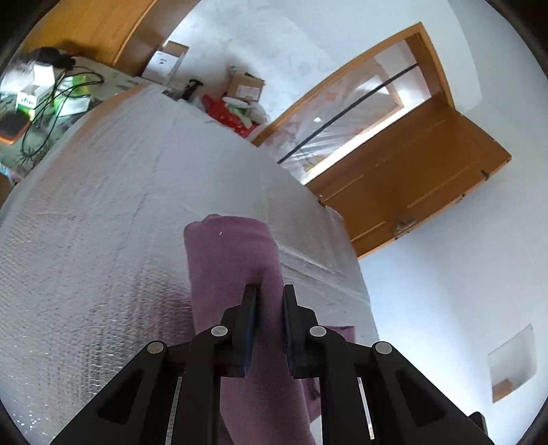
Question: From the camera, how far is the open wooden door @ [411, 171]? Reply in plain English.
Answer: About 50.6 in.

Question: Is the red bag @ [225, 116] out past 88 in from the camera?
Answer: No

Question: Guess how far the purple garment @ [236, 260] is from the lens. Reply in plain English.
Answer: 5.2 in, roughly.

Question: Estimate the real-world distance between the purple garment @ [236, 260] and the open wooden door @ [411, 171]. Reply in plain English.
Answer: Estimated: 64.7 in.

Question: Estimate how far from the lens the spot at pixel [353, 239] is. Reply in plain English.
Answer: Around 58.1 in.

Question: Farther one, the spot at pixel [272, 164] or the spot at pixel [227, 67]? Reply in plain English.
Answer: The spot at pixel [227, 67] lies farther out.

